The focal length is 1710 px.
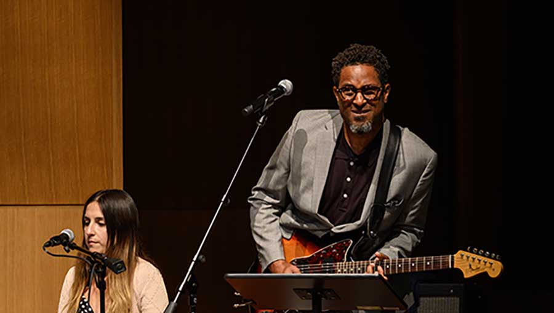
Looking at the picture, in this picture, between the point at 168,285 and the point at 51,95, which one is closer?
the point at 51,95

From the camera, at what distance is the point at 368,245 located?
784 cm

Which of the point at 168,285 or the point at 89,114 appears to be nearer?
the point at 89,114

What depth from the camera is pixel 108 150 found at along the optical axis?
8.51 metres

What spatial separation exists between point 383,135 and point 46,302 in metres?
1.84

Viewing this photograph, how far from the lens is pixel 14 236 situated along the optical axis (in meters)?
8.26

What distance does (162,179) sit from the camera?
36.2ft

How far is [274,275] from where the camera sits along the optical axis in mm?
5953

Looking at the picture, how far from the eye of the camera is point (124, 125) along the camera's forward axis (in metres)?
11.0

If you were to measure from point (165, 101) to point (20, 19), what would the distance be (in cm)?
267

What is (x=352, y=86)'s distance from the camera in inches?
312

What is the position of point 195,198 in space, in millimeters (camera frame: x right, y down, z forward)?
(-527, 274, 11031)

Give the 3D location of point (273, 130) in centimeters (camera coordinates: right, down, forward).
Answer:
(-2, -17, 1096)

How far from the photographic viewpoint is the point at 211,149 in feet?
36.0

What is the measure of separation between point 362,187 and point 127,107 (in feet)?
10.5

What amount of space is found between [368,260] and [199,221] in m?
3.49

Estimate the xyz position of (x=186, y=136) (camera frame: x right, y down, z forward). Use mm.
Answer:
(-585, -131, 11000)

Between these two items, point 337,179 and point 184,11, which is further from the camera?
point 184,11

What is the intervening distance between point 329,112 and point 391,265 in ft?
4.23

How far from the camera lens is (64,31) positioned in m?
8.45

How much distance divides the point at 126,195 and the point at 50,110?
28.3 inches
